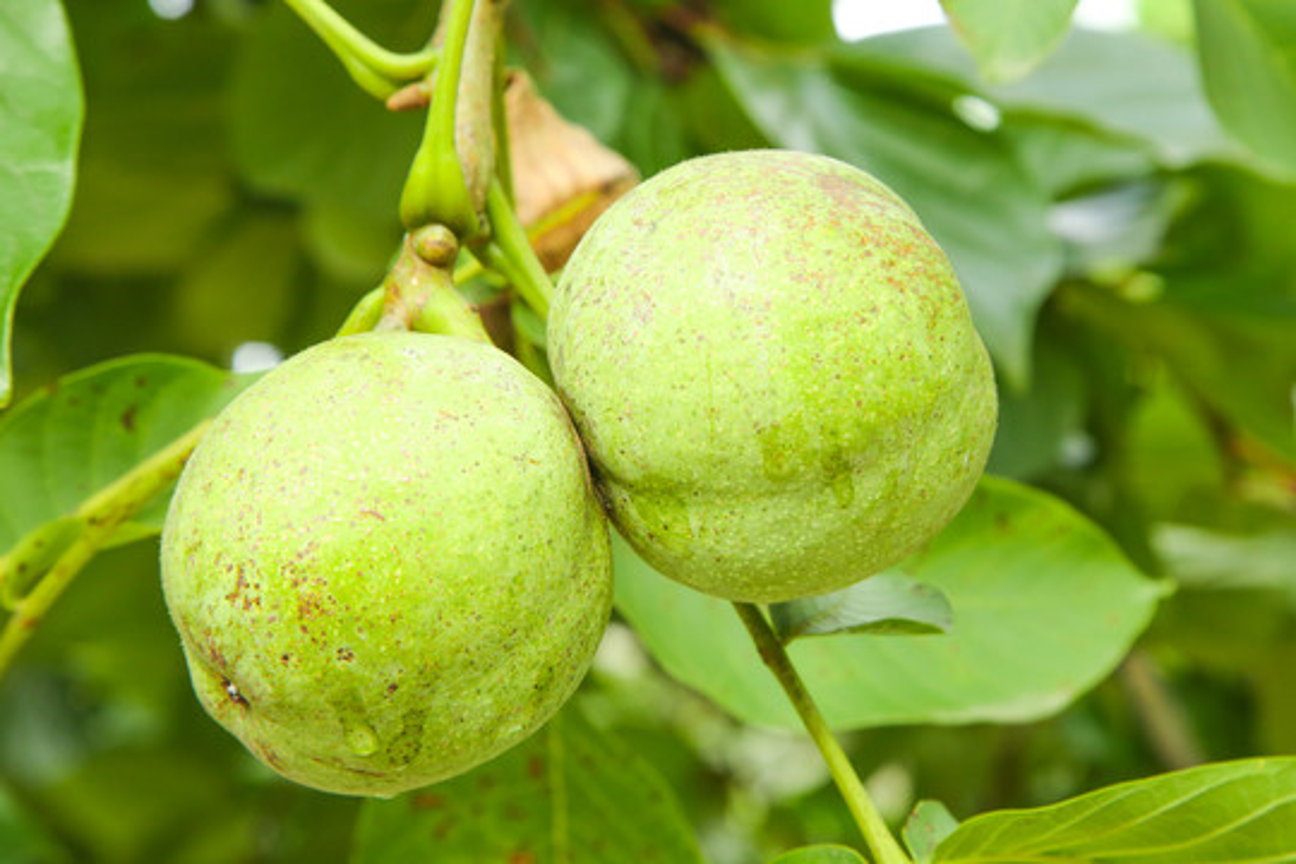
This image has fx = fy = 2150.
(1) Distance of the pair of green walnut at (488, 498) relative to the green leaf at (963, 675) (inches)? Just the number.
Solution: 4.3
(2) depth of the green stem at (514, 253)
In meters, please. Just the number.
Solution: 0.240
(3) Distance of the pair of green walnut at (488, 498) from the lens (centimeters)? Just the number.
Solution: 20.4
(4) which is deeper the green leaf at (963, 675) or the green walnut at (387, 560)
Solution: green leaf
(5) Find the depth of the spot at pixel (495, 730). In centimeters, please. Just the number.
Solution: 21.0
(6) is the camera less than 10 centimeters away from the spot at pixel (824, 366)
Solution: No
